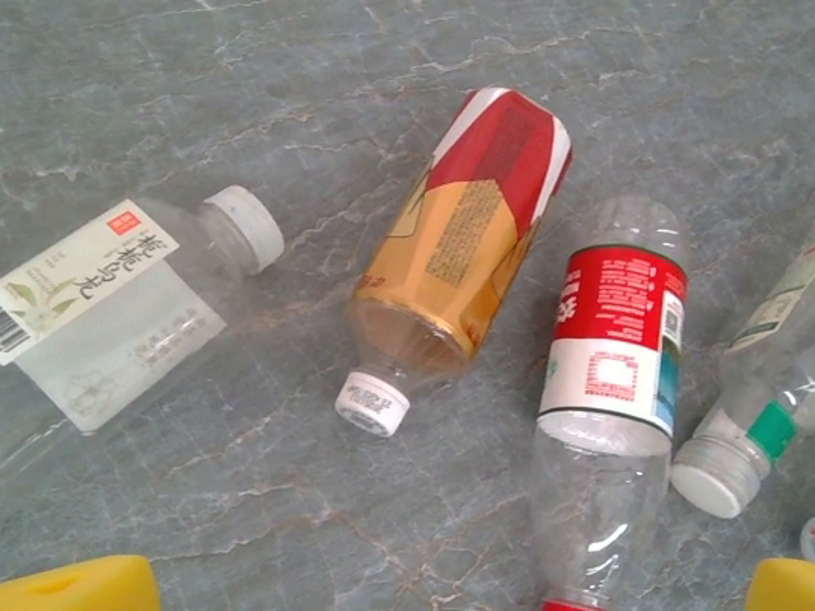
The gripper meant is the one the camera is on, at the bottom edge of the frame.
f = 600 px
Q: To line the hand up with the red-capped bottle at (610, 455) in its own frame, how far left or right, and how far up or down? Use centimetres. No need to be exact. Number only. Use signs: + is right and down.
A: [7, 8]
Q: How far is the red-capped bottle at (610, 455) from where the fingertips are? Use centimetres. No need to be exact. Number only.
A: 18
